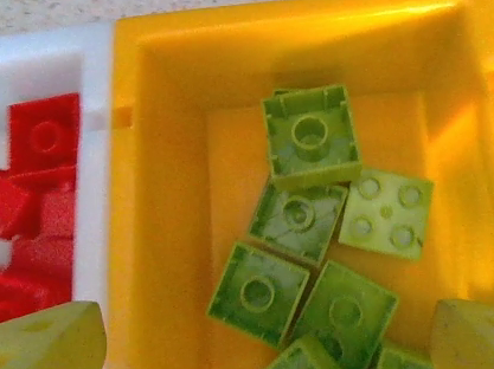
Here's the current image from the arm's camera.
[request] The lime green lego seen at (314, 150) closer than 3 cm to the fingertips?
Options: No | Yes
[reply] No
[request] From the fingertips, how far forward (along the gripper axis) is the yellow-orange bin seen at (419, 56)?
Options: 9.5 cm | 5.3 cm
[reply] 9.5 cm
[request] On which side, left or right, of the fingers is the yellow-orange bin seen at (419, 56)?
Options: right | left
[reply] right
